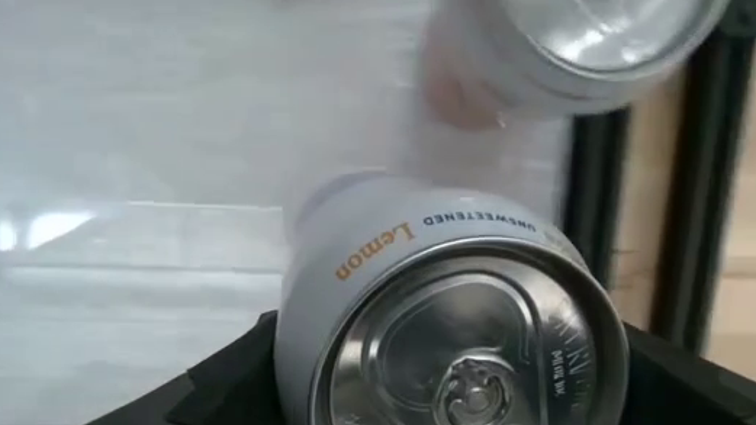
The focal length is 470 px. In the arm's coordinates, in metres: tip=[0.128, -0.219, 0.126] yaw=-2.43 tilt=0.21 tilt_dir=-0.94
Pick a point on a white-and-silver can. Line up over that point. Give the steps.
White-and-silver can: at (452, 353)
Spot straight below the gripper: (440, 330)
Error right in the image ≈ -0.002 m
Error up in the image ≈ 0.007 m, after correcting for the viewing angle (in raw pixels, the point is below the landing spot)
Image right, in the arm's axes = (cos(yaw), sin(yaw)) = (cos(-2.43), sin(-2.43)) = (-0.757, -0.653)
Image up, in the arm's axes = (-sin(yaw), cos(yaw)) = (0.653, -0.757)
Move = error right × image right + error up × image up = -0.002 × (-0.757, -0.653) + 0.007 × (0.653, -0.757) = (0.006, -0.004) m
New position = tip + move = (0.128, -0.219) + (0.006, -0.004) = (0.134, -0.223) m
Distance to move = √(0.006² + (-0.004)²) = 0.007 m
Lined up before the move (within 0.02 m)? 0.007 < 0.02, so yes
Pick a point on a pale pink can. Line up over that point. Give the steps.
Pale pink can: at (575, 34)
Spot straight below the gripper: (440, 330)
Error right in the image ≈ 0.036 m
Error up in the image ≈ 0.073 m
Image right, in the arm's axes = (cos(yaw), sin(yaw)) = (cos(-2.43), sin(-2.43)) = (-0.757, -0.653)
Image up, in the arm's axes = (-sin(yaw), cos(yaw)) = (0.653, -0.757)
Move = error right × image right + error up × image up = 0.036 × (-0.757, -0.653) + 0.073 × (0.653, -0.757) = (0.020, -0.079) m
New position = tip + move = (0.128, -0.219) + (0.020, -0.079) = (0.148, -0.298) m
Distance to move = √(0.020² + (-0.079)²) = 0.081 m
Lined up before the move (within 0.02 m)? 0.081 ≥ 0.02, so no
